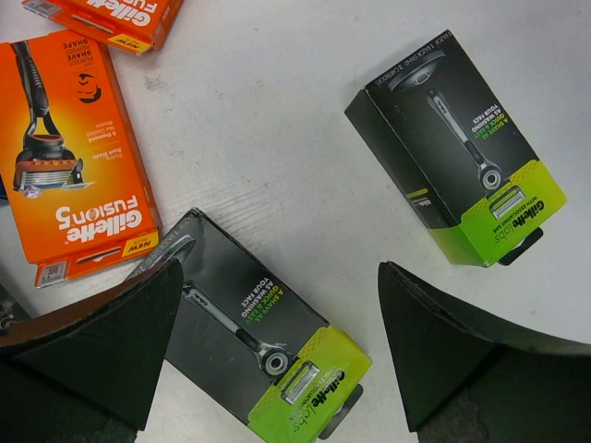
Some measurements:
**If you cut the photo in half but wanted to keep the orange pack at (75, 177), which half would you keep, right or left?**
left

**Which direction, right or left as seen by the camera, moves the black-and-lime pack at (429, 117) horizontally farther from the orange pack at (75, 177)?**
right

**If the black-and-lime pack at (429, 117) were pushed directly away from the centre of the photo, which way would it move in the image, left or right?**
right

